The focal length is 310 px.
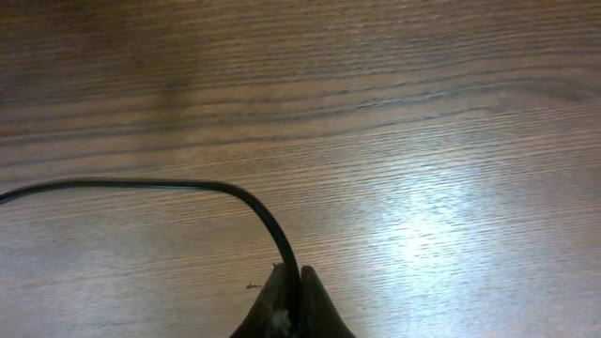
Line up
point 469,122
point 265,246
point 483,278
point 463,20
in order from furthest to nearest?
1. point 483,278
2. point 265,246
3. point 469,122
4. point 463,20

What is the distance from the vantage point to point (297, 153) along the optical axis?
0.528 feet

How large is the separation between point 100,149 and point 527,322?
308 mm

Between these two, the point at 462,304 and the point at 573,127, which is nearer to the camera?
the point at 573,127

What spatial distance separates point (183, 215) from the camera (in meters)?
0.172

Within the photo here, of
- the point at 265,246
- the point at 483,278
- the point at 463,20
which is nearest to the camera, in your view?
the point at 463,20

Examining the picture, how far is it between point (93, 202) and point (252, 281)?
102mm

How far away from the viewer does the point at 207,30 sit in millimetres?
135

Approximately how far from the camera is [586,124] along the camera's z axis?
0.165 meters

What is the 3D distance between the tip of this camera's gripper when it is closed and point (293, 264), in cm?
9.8

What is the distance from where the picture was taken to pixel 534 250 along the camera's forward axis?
19.8 cm

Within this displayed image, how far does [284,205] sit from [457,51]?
0.118m

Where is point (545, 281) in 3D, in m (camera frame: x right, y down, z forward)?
(0.172, 0.079, 0.210)

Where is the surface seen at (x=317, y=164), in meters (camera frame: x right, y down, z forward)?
(0.011, -0.002, 0.164)

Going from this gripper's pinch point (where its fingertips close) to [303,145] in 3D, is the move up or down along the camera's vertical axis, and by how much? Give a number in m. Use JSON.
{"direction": "up", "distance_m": 0.047}

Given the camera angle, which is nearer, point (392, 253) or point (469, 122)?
point (469, 122)

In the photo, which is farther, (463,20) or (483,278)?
(483,278)

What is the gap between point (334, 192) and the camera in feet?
0.562

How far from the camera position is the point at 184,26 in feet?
0.440

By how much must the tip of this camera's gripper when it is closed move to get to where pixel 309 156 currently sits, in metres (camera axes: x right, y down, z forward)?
(0.006, -0.041, 0.067)

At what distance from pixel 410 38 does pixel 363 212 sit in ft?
0.311

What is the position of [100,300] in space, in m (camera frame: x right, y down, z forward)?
(-0.126, 0.085, 0.193)

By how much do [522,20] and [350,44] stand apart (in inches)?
3.21

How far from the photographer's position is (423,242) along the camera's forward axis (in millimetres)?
190

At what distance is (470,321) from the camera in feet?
0.727

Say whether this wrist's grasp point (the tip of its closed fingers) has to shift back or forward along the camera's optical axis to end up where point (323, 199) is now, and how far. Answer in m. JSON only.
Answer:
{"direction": "forward", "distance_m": 0.078}

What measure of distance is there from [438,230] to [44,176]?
22.3 cm
